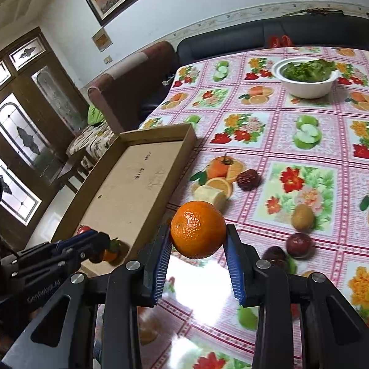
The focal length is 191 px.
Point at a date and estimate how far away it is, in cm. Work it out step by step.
Location: (247, 179)
Opposite edges: (237, 186), (259, 175)
Size in the image = sqrt((259 - 237)^2 + (186 - 175)^2) = 25 px
Physical size ≈ 3.2 cm
Depth = focal length * physical size / size in the image = 191 * 3.2 / 25 = 24.4 cm
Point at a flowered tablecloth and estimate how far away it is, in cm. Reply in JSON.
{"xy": [346, 141], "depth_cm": 22.3}
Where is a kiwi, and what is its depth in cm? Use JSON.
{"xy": [303, 216], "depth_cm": 17.1}
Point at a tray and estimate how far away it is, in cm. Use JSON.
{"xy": [129, 184], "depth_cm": 34.2}
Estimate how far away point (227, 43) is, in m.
1.211
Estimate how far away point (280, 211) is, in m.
0.208
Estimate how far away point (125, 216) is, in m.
0.293
